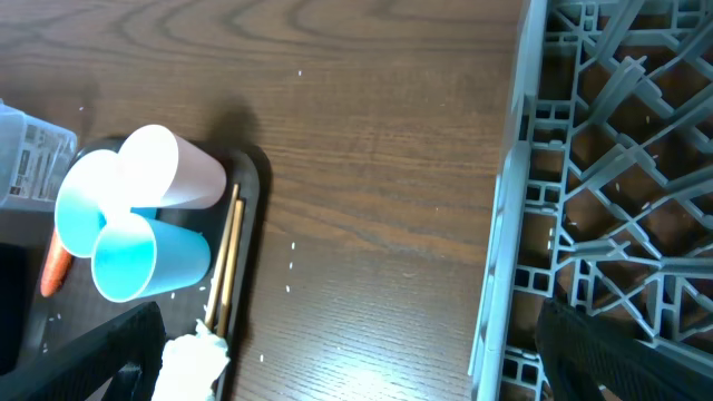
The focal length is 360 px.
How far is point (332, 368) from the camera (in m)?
0.326
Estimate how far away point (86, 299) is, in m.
0.437
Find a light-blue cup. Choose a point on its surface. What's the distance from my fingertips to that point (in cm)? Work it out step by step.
Where the fingertips would meet: pixel (352, 331), depth: about 9.5 cm
Light-blue cup: pixel (132, 263), depth: about 35.0 cm
Forward = object depth - fingertip depth = 35.0 - 9.5 = 25.5 cm
Right of the fingertips: about -21.5 cm
Down from the fingertips: about 2.8 cm
Distance = sqrt(forward^2 + right^2 + down^2) = sqrt(25.5^2 + (-21.5)^2 + 2.8^2) = 33.5 cm
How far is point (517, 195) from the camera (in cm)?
20.6
